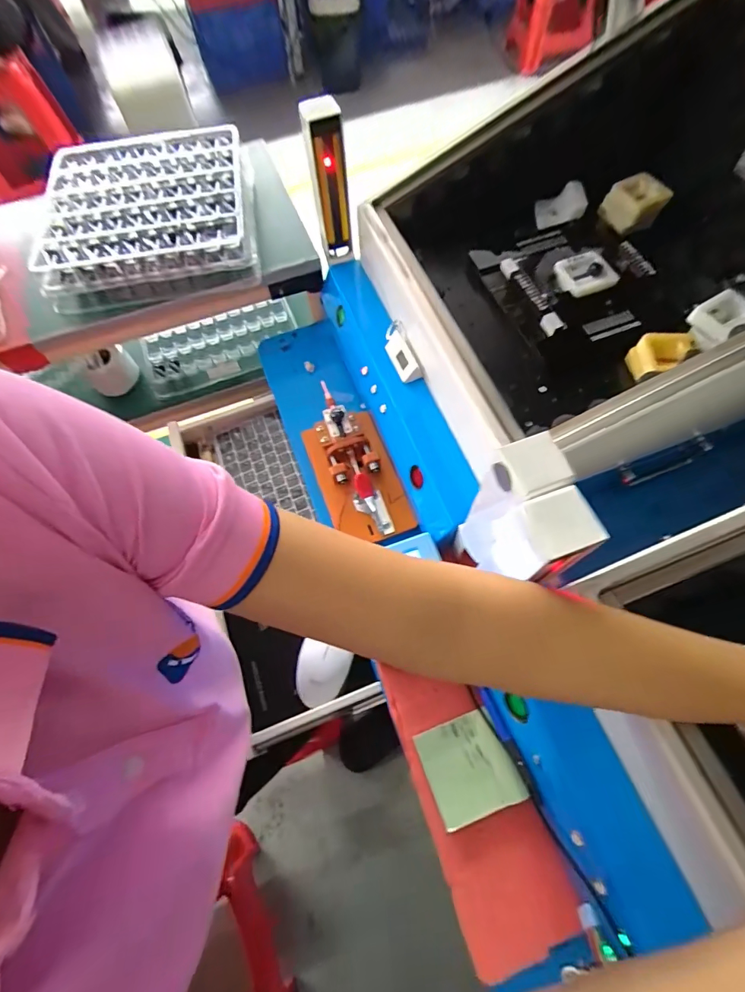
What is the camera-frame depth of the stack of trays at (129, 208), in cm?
55.6
